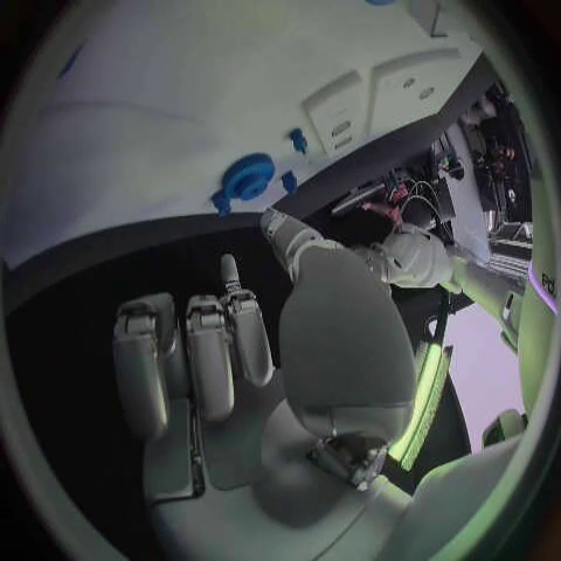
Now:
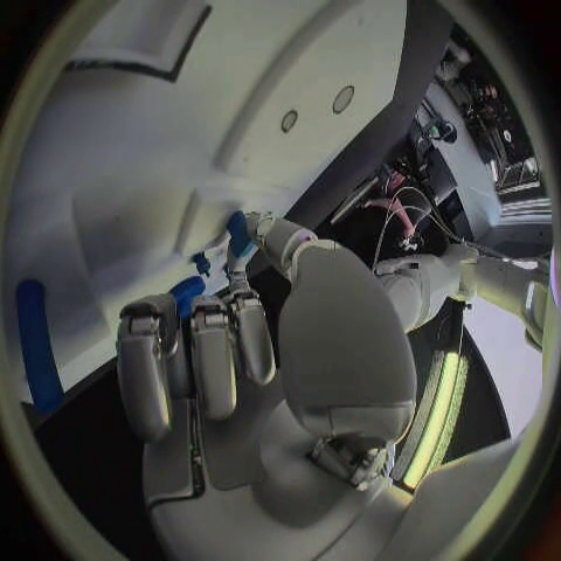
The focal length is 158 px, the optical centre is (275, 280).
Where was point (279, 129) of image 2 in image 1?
[402, 83]
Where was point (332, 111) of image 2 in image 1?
[417, 95]
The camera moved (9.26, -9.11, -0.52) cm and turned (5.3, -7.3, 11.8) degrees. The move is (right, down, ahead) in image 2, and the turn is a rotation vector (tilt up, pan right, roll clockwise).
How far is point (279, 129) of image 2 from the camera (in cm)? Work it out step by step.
Same point in image 1: (402, 83)
Lens distortion: too large to triangulate
Estimated depth ≈ 7.7 cm
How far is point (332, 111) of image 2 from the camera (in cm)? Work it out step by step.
Same point in image 1: (417, 95)
Lens distortion: too large to triangulate
Estimated depth ≈ 8.7 cm
